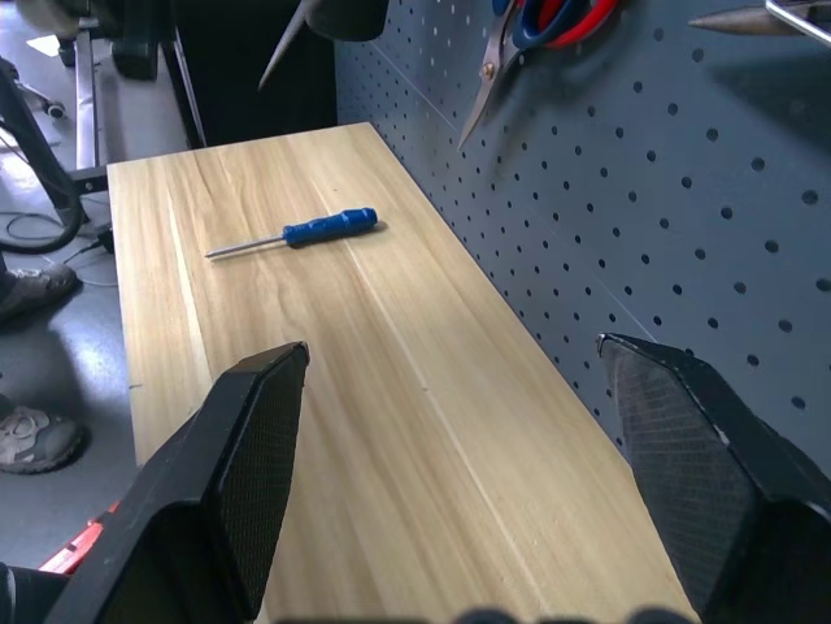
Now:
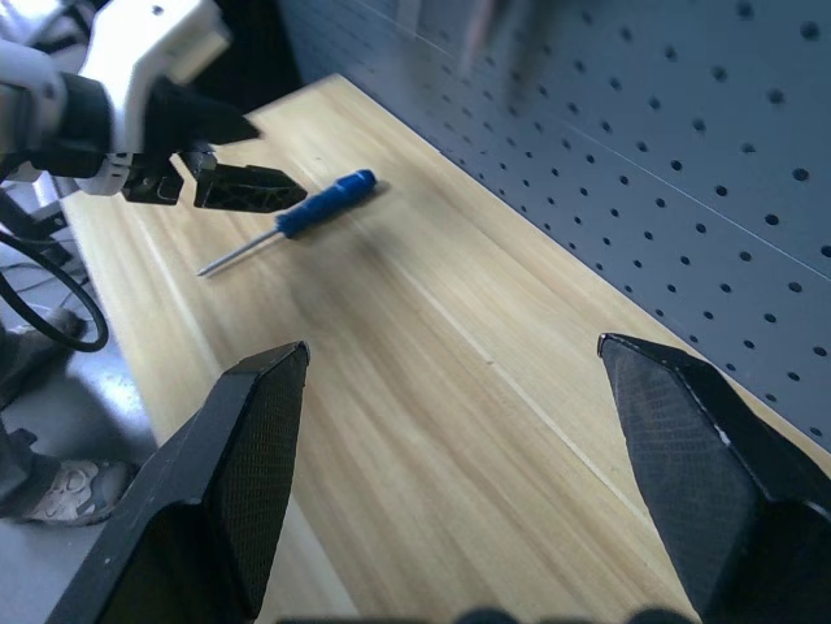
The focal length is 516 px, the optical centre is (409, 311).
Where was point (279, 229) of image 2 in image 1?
[284, 237]
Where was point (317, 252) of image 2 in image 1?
[310, 265]
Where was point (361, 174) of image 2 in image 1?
[365, 211]
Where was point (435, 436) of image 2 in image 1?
[361, 436]
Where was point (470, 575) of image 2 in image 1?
[356, 553]
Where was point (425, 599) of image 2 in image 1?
[312, 563]
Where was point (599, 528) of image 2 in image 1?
[473, 543]
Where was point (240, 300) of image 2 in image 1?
[233, 286]
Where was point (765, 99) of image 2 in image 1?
[661, 227]
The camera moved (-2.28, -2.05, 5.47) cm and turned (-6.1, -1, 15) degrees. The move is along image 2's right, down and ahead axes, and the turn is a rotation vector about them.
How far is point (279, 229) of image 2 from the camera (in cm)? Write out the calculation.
Same point in image 1: (284, 237)
Lens distortion: small
Without the rotation = (284, 237) rotated by (6.1, 1, -15) degrees = (269, 215)
Parallax in y = 215 − 229 = -14 px
Pixels from centre = 215 − 311 = -96 px
Depth = (focal length × move down − pixels from centre × move ahead) ÷ parallax = (516 × (-2.05) − (-96) × 5.47) ÷ (-14) = (-1057.8 − (-525.12)) ÷ (-14) = -532.68 ÷ (-14) = 38.0 cm
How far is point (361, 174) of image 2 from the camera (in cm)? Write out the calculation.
Same point in image 1: (365, 211)
Lens distortion: small
Without the rotation = (365, 211) rotated by (6.1, 1, -15) degrees = (341, 168)
Parallax in x = 341 − 361 = -20 px
Pixels from centre = 341 − 409 = -68 px
Depth = (focal length × move right − pixels from centre × move ahead) ÷ parallax = (516 × (-2.28) − (-68) × 5.47) ÷ (-20) = (-1176.48 − (-371.96)) ÷ (-20) = -804.52 ÷ (-20) = 40.2 cm
